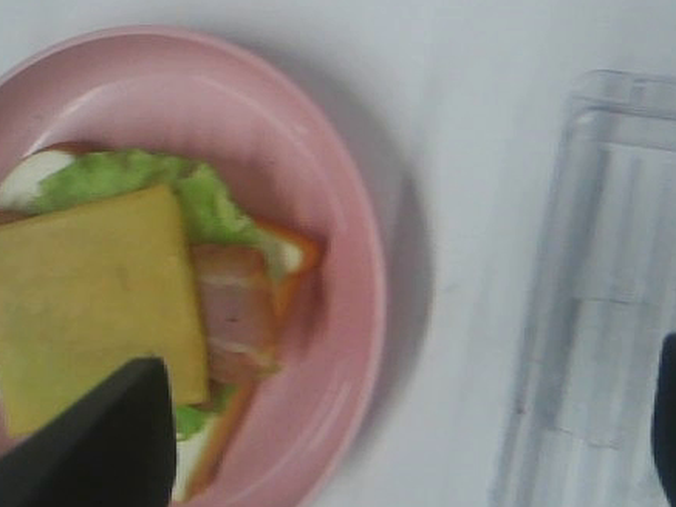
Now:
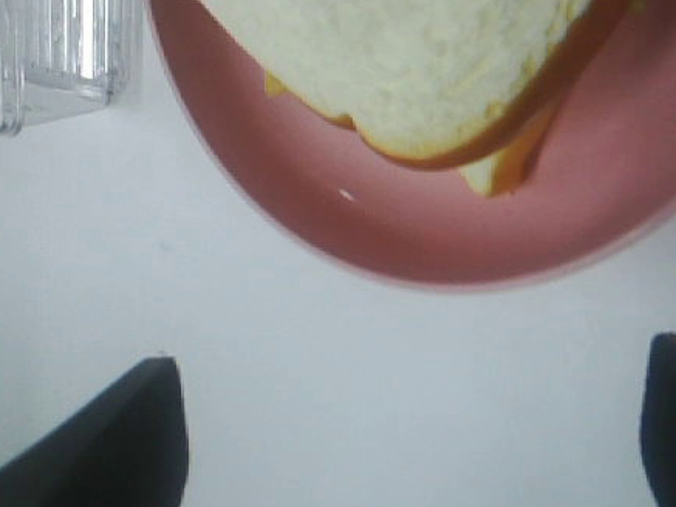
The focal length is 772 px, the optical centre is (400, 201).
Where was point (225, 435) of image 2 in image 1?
out of view
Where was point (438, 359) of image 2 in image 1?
out of view
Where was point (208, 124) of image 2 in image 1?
out of view
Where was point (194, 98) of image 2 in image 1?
out of view
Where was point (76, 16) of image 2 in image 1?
out of view
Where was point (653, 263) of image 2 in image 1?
out of view
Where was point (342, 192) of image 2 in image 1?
hidden
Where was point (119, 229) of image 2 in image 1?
out of view
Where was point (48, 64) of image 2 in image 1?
out of view
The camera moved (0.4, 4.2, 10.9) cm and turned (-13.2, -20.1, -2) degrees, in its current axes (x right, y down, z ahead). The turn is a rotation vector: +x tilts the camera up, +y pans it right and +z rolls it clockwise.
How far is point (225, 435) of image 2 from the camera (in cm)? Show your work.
Match in image 1: out of view, so can't triangulate
Depth ≈ 31.7 cm
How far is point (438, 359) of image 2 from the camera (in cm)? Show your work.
Match in image 1: out of view, so can't triangulate
Depth ≈ 25.1 cm
